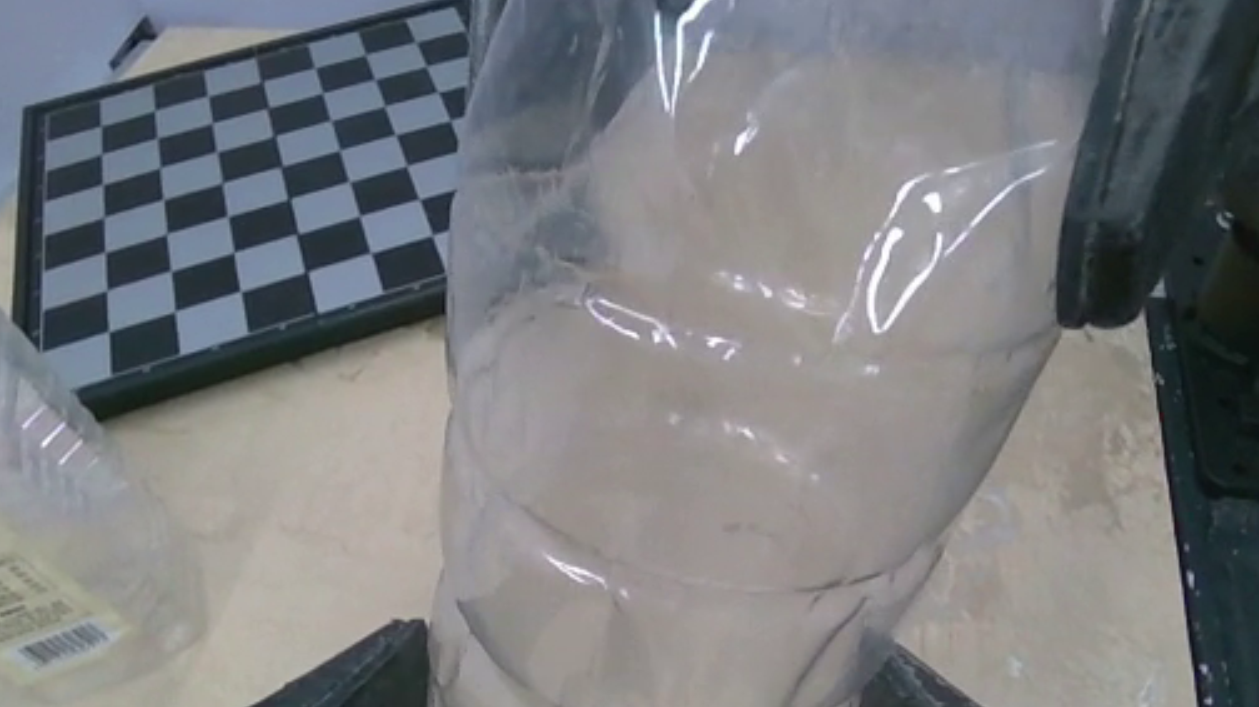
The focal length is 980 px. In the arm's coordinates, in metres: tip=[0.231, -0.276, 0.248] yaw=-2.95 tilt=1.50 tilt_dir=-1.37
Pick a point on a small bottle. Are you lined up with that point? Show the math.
Small bottle: at (21, 543)
Where the gripper would land if lowered straight down: (636, 660)
Error right in the image ≈ -0.236 m
Error up in the image ≈ 0.121 m
Image right, in the arm's axes = (cos(yaw), sin(yaw)) = (cos(-2.95), sin(-2.95)) = (-0.982, -0.190)
Image up, in the arm's axes = (-sin(yaw), cos(yaw)) = (0.190, -0.982)
Move = error right × image right + error up × image up = -0.236 × (-0.982, -0.190) + 0.121 × (0.190, -0.982) = (0.255, -0.074) m
Goal = tip + move = (0.231, -0.276) + (0.255, -0.074) = (0.486, -0.350) m
Distance to move = √(0.255² + (-0.074)²) = 0.266 m
Lined up (within 0.02 m)? 0.266 ≥ 0.02, so no
